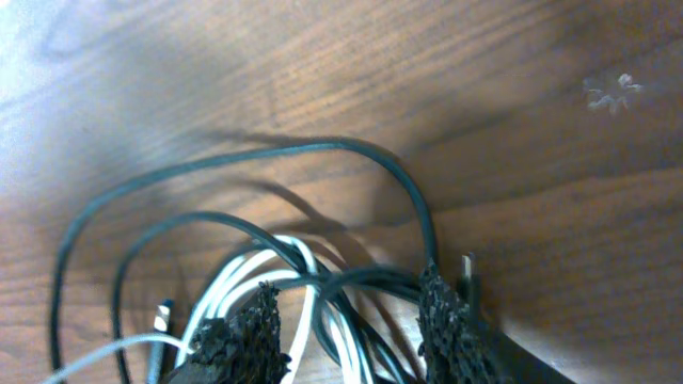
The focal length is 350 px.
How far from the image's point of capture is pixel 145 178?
216 millimetres

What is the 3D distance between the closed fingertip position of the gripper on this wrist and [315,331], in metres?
0.056

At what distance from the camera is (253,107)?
185mm

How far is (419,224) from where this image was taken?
13.9cm

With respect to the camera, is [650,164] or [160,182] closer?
[650,164]

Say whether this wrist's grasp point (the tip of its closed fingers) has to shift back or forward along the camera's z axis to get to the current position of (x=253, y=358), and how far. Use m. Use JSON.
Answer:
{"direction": "back", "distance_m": 0.017}

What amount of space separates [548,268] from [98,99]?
29.6cm

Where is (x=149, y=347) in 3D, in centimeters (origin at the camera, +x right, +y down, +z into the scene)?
(-10.7, 8.9, 19.4)

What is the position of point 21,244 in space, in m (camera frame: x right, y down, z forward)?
(-0.249, 0.043, 0.270)

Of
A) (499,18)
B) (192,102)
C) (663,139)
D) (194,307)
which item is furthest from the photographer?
(192,102)

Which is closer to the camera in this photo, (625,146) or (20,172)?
(625,146)

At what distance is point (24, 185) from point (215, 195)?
0.212 meters

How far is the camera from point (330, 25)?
17.1 centimetres

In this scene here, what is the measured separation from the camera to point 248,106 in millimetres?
187

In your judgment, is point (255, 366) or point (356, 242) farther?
point (356, 242)

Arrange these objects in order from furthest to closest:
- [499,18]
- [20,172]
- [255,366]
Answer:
[20,172] > [499,18] > [255,366]

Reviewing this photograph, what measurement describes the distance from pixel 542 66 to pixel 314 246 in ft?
0.383

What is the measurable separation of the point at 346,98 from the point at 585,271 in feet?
0.378

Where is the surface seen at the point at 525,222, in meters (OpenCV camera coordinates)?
(0.067, 0.011, 0.123)

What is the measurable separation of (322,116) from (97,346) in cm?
20.1

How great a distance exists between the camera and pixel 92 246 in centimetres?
23.0

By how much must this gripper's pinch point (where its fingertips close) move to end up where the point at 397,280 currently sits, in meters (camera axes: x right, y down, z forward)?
(0.023, 0.000, 0.041)

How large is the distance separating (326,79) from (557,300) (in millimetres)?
132

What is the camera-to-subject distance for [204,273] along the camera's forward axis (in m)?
0.184

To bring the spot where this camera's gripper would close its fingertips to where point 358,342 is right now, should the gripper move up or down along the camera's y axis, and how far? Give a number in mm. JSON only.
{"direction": "down", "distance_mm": 24}

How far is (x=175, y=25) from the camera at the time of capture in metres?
0.224

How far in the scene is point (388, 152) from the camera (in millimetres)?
149
